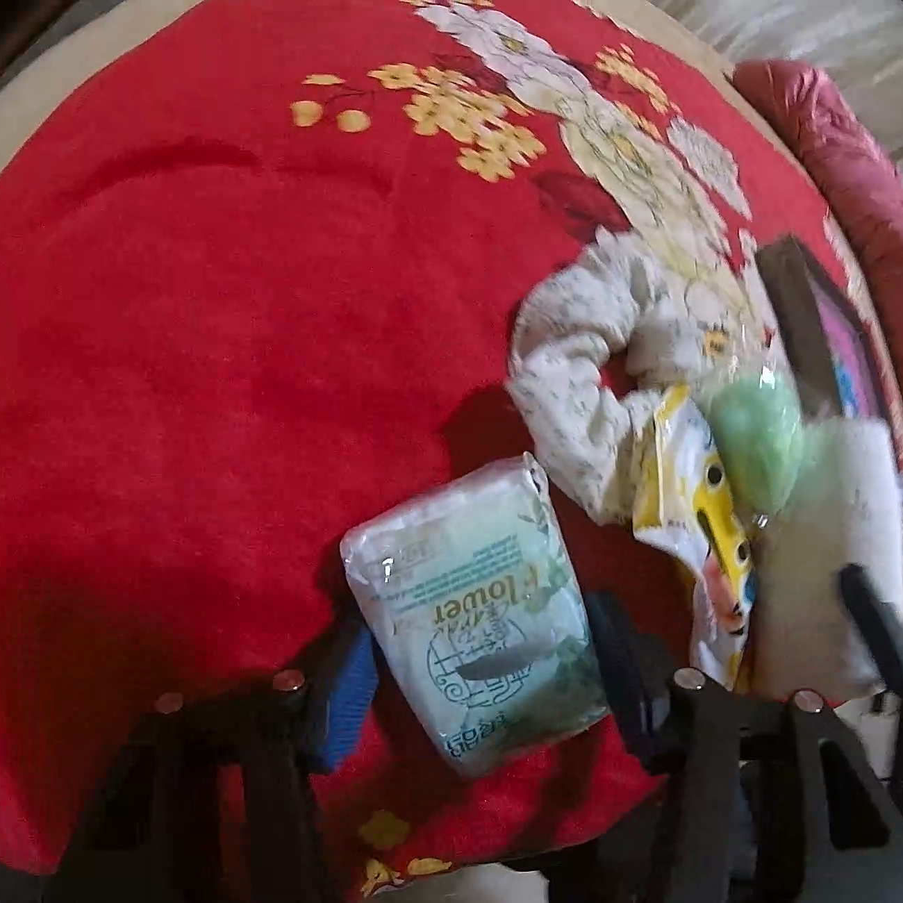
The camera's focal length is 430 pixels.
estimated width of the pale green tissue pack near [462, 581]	51 mm.
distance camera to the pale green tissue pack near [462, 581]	97 mm.
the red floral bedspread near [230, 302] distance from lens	97 mm.
